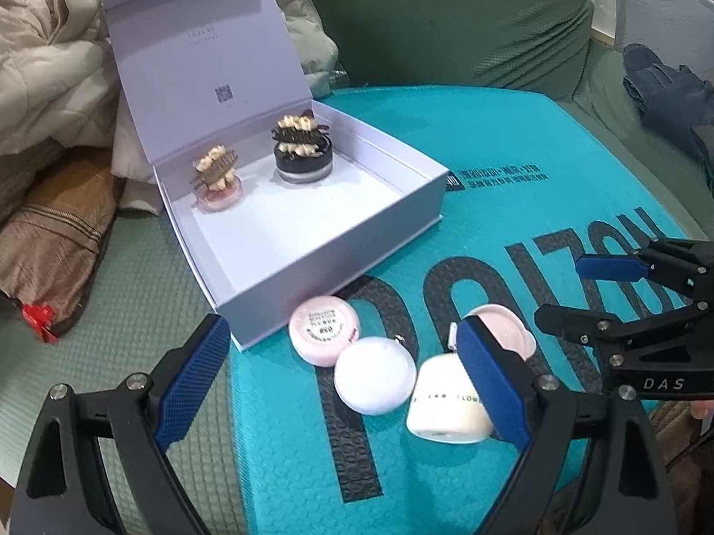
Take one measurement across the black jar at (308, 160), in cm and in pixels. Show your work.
Real size ≈ 6.3 cm
Edges: (276, 166), (332, 156)
Apparent size = √((332 − 276)² + (166 − 156)²) = 57 px
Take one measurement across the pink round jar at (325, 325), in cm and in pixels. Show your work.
Real size ≈ 5.0 cm
Edges: (298, 355), (347, 302)
Apparent size = √((347 − 298)² + (355 − 302)²) = 72 px
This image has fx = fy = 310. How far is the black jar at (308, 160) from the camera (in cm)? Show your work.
Distance = focal length × real size ÷ apparent size = 310 × 6.3 ÷ 57 = 34.3 cm
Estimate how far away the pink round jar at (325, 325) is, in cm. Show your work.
Distance = focal length × real size ÷ apparent size = 310 × 5.0 ÷ 72 = 21.5 cm
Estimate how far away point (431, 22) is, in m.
0.51
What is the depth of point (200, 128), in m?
0.32
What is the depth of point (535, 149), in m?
0.41
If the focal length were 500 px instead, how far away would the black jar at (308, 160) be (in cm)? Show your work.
Distance = focal length × real size ÷ apparent size = 500 × 6.3 ÷ 57 = 55.3 cm
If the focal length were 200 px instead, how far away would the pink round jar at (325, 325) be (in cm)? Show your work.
Distance = focal length × real size ÷ apparent size = 200 × 5.0 ÷ 72 = 13.9 cm
